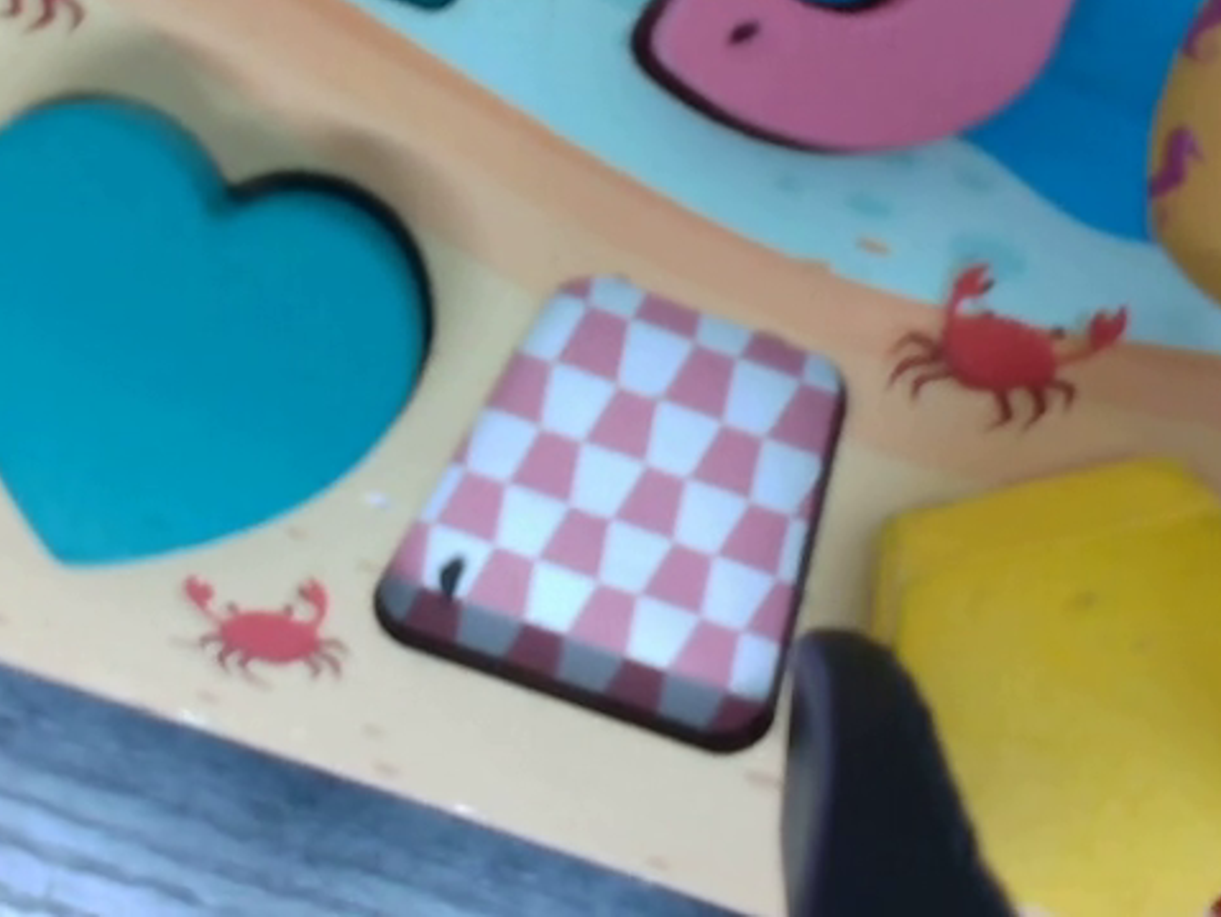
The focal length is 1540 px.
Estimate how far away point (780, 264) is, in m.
0.094
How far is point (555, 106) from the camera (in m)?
0.092
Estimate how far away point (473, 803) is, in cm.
10.4
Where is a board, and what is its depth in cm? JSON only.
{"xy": [535, 218], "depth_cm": 9.4}
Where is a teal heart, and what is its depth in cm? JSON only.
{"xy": [164, 315], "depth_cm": 9.0}
